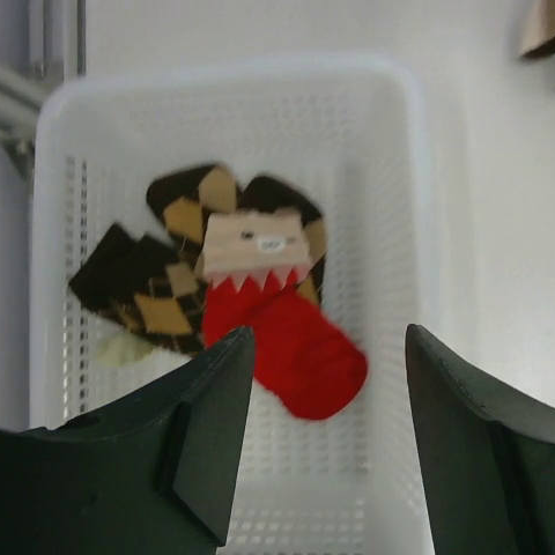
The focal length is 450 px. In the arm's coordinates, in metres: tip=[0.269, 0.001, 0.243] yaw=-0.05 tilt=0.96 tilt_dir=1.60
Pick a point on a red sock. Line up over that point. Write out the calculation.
Red sock: pixel (310, 364)
Spot straight below the gripper: (362, 325)
Gap right in the image ≈ -0.040 m
Gap up in the image ≈ -0.031 m
Image right, in the arm's axes = (cos(yaw), sin(yaw)) = (cos(-0.05), sin(-0.05)) = (0.999, -0.050)
Image up, in the arm's axes = (-sin(yaw), cos(yaw)) = (0.050, 0.999)
Move = gap right × image right + gap up × image up = -0.040 × (0.999, -0.050) + (-0.031) × (0.050, 0.999) = (-0.042, -0.029) m
Target = tip + move = (0.269, 0.001) + (-0.042, -0.029) = (0.227, -0.028) m
Distance to move = √((-0.042)² + (-0.029)²) = 0.051 m
Lined up before the move (within 0.02 m)? 0.051 ≥ 0.02, so no
